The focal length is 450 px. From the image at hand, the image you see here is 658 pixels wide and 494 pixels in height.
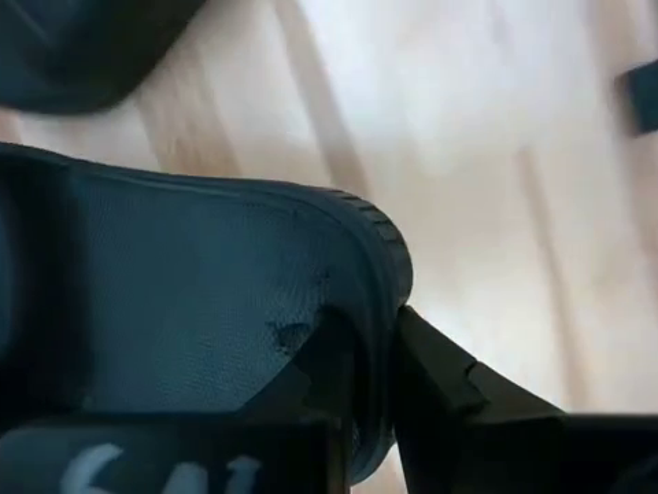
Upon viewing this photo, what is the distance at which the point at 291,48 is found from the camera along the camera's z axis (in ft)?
0.731

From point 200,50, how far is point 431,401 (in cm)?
22.9

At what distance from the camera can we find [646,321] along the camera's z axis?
20.5 cm

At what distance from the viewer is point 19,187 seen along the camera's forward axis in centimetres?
15.6

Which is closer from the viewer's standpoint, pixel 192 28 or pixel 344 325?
pixel 344 325

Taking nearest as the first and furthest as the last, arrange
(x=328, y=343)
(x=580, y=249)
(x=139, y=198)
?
(x=328, y=343)
(x=139, y=198)
(x=580, y=249)

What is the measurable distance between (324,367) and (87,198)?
0.118 metres

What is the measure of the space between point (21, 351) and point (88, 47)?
14.0 centimetres

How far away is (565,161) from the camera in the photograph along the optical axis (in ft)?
0.656

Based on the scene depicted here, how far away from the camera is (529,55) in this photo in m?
0.194

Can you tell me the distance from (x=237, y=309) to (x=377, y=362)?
5.5 cm

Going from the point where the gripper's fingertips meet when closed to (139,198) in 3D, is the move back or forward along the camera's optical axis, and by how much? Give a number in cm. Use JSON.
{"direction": "forward", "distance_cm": 3.2}

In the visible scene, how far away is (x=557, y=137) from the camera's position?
0.199m

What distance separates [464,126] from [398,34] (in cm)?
5.3

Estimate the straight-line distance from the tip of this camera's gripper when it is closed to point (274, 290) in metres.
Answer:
0.030

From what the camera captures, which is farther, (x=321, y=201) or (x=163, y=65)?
(x=163, y=65)

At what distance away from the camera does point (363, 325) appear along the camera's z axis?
9.3cm

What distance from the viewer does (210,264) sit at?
0.134 metres

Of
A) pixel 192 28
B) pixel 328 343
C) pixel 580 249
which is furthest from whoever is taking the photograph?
pixel 192 28

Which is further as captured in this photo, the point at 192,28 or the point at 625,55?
the point at 192,28

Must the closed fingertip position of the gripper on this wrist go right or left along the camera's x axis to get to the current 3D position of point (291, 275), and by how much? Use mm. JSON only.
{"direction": "left", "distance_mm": 21}

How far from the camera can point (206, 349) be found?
5.47 inches

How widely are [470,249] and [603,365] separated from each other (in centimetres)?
8.7

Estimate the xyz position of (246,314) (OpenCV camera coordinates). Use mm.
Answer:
(-24, 20, 130)

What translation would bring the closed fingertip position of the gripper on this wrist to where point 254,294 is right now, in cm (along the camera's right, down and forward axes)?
(-3.3, -0.7, 1.7)

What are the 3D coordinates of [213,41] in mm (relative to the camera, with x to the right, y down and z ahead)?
(-61, -108, 234)

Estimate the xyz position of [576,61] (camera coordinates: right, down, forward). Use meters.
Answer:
(0.107, -0.080, 0.189)
